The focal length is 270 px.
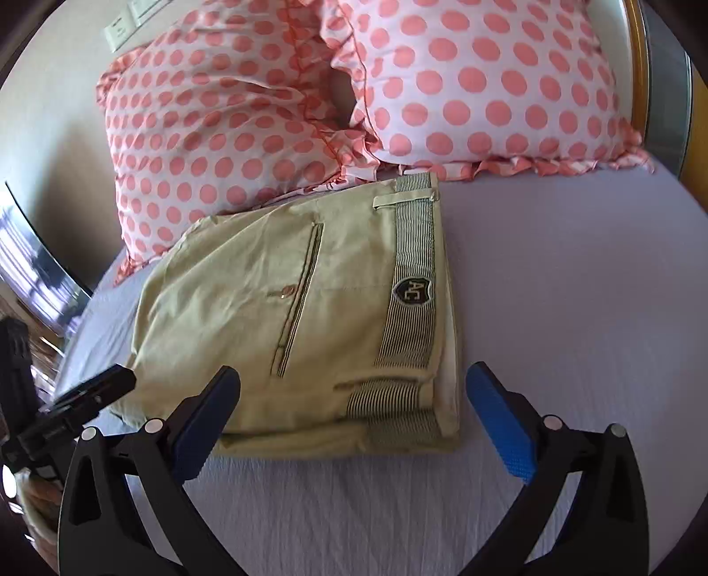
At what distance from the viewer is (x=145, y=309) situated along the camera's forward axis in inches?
9.54

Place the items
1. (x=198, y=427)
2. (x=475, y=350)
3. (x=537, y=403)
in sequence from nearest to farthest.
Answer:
(x=198, y=427) < (x=537, y=403) < (x=475, y=350)

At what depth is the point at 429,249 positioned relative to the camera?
0.569 ft

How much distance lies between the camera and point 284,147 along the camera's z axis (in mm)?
305

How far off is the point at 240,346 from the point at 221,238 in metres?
0.136

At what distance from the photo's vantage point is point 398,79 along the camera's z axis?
224mm

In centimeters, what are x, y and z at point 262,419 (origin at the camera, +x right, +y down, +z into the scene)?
(-4.6, 6.6, 12.2)

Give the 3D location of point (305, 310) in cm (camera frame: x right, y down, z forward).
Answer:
(-3.1, 1.4, 17.7)

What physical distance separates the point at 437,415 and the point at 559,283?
0.137 metres

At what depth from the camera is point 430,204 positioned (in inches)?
7.37

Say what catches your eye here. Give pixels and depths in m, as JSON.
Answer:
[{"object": "pants", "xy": [283, 310], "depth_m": 0.183}]

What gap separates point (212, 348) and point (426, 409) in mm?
150

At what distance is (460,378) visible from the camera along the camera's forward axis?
0.460 ft

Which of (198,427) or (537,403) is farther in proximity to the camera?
(537,403)

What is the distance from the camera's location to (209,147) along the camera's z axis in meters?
0.296

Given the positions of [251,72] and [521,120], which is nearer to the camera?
[521,120]

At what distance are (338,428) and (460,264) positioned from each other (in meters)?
0.144

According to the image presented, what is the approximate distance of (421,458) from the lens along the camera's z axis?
120 millimetres
